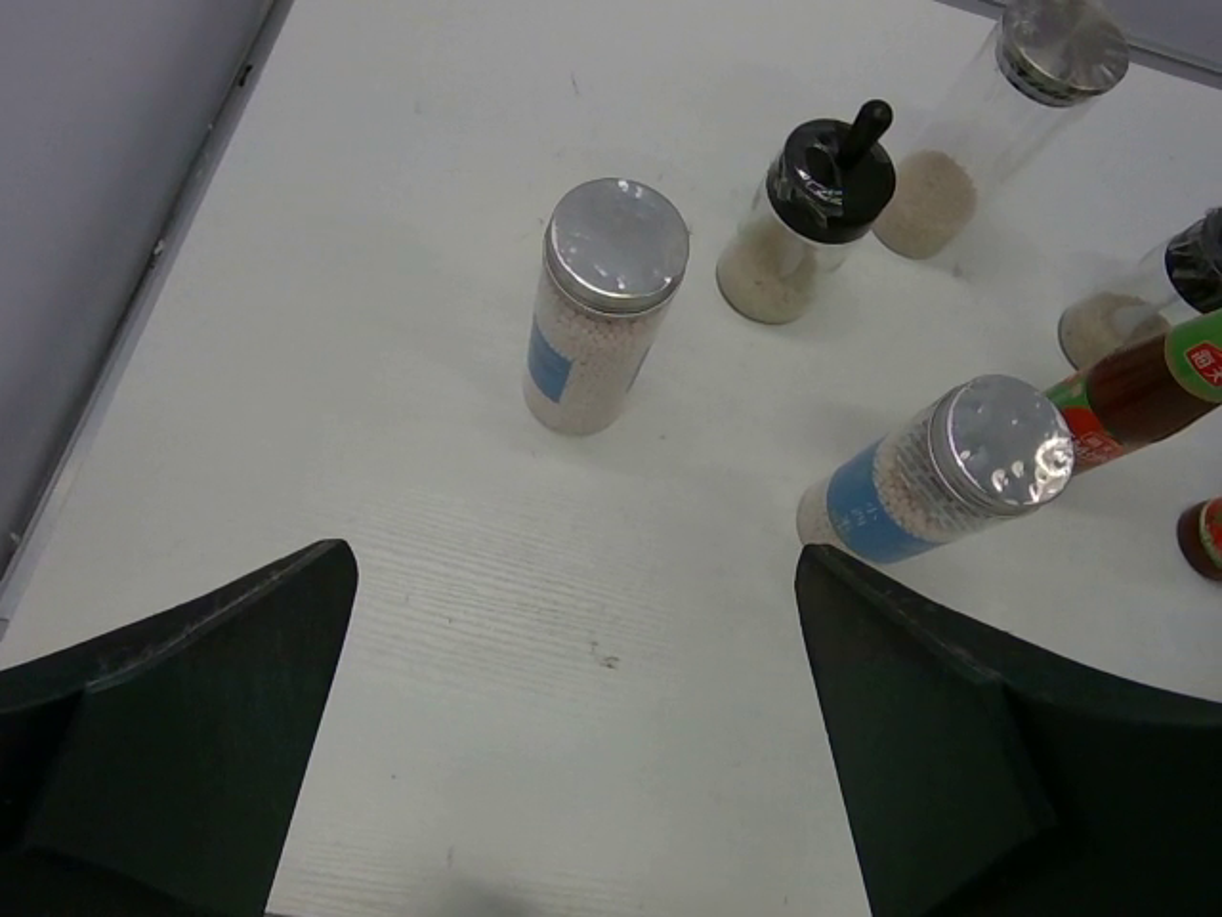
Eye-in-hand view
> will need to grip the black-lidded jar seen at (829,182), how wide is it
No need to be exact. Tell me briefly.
Best guess: 6 cm.
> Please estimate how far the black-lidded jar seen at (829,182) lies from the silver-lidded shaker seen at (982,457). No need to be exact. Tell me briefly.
16 cm
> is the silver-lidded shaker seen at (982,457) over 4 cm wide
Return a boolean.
true
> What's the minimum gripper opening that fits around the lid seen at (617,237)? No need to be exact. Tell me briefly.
The lid seen at (617,237): about 6 cm.
